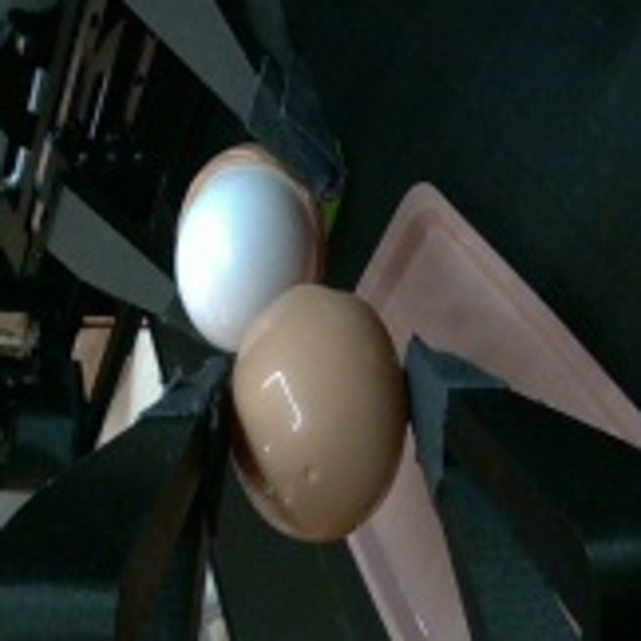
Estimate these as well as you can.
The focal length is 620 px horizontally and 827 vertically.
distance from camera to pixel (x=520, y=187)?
About 29 centimetres from the camera.
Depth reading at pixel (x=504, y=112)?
The depth is 30 centimetres.
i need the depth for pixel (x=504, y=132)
Somewhere near 30 centimetres.
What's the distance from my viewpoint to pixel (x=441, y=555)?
31 centimetres from the camera.
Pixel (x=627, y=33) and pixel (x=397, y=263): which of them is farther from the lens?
I'd go with pixel (x=397, y=263).
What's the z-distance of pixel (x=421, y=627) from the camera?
Roughly 32 centimetres.
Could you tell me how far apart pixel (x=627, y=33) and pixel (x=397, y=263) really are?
About 13 centimetres, straight-line.
